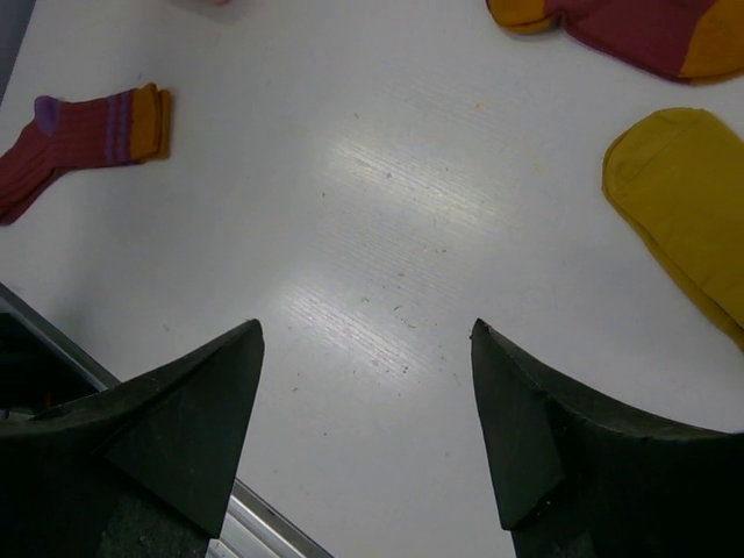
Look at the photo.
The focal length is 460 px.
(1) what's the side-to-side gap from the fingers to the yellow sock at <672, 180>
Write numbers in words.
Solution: twenty centimetres to the right
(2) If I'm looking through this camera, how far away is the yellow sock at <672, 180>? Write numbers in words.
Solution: thirty-one centimetres
